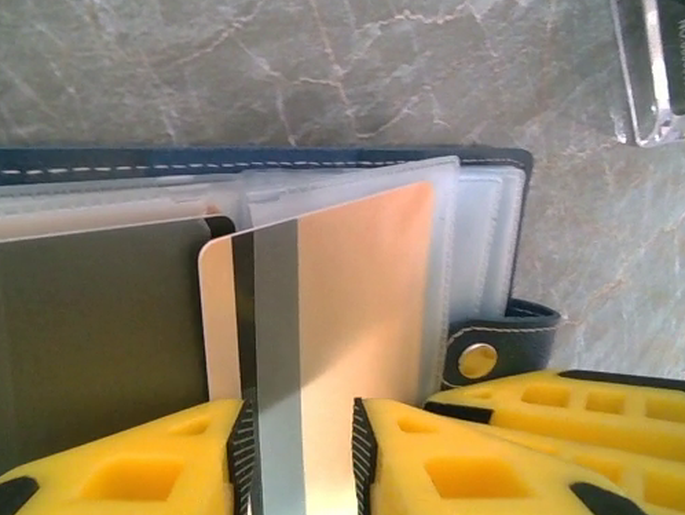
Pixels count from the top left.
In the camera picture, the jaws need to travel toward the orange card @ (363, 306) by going up.
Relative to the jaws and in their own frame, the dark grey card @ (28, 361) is 36 mm left, 24 mm up and 13 mm back.
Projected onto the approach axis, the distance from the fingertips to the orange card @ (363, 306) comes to 20 mm.
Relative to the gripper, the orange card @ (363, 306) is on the right.
